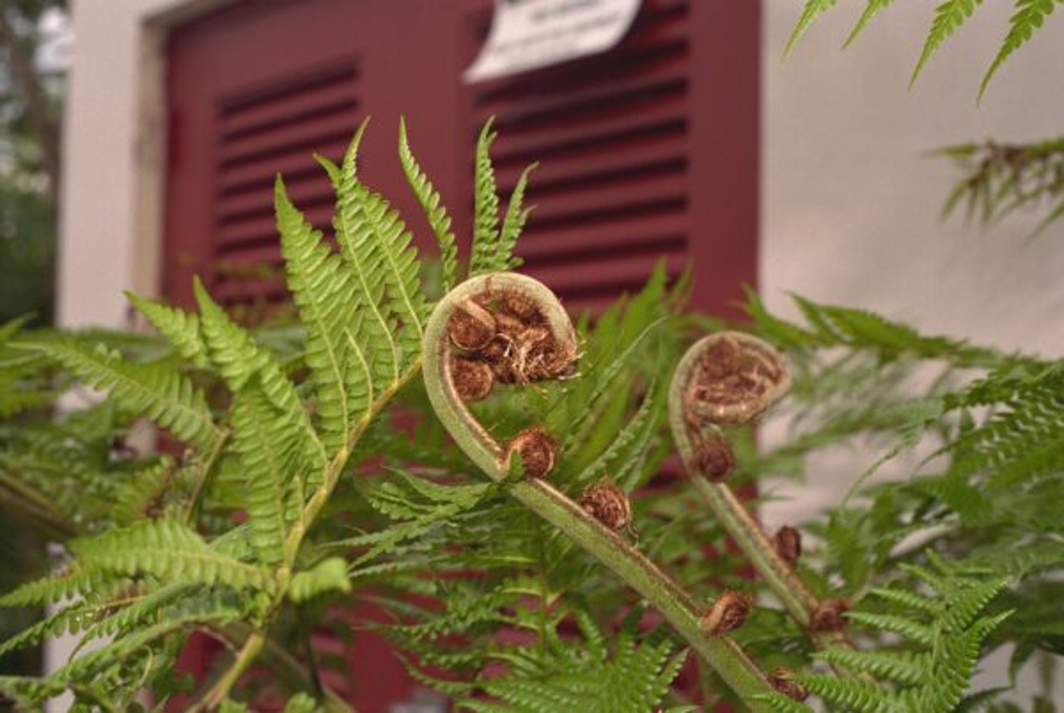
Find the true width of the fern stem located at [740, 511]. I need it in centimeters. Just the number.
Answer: 1.2
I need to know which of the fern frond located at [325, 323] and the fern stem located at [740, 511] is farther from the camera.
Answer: fern stem
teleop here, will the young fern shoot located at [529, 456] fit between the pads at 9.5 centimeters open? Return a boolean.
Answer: true
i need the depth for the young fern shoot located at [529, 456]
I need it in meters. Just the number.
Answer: 0.671
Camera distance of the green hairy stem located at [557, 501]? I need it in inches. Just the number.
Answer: 26.7
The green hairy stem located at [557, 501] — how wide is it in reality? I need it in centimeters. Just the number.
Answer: 1.2
